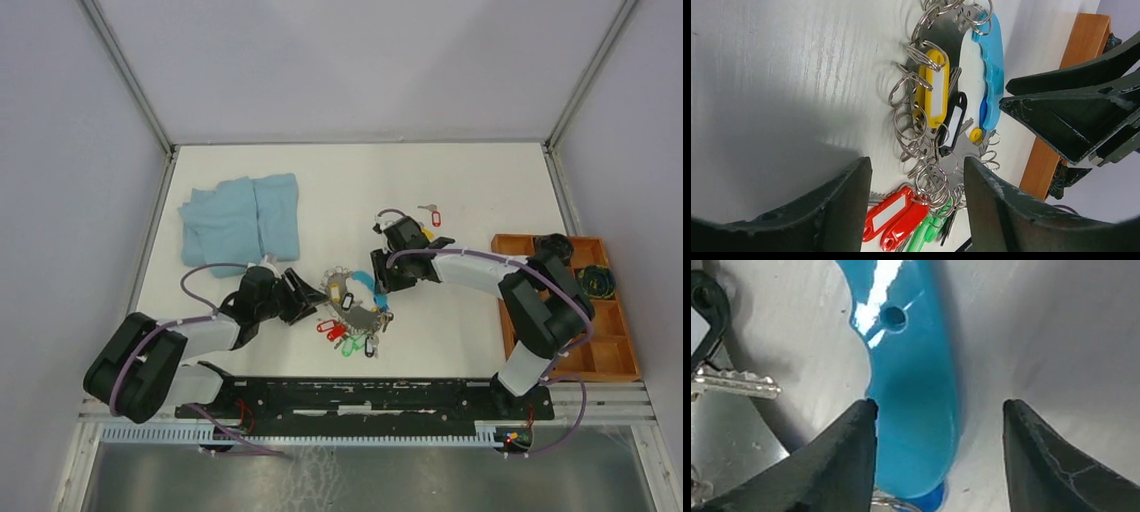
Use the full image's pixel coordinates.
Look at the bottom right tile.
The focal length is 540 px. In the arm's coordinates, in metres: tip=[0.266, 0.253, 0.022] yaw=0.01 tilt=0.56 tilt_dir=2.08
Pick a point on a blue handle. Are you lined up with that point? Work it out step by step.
Blue handle: at (876, 291)
Going straight down, the gripper lands at: (943, 404)
Gap right in the picture ≈ -0.019 m
Gap up in the picture ≈ 0.031 m
Picture right, in the arm's axes = (cos(yaw), sin(yaw)) = (cos(0.01), sin(0.01)) = (1.000, 0.010)
Picture up, in the arm's axes = (-sin(yaw), cos(yaw)) = (-0.010, 1.000)
Move = gap right × picture right + gap up × picture up = -0.019 × (1.000, 0.010) + 0.031 × (-0.010, 1.000) = (-0.019, 0.031) m
Goal = tip + move = (0.266, 0.253) + (-0.019, 0.031) = (0.247, 0.284) m
Distance to move = √((-0.019)² + 0.031²) = 0.036 m
Lined up (within 0.02 m)? 0.036 ≥ 0.02, so no
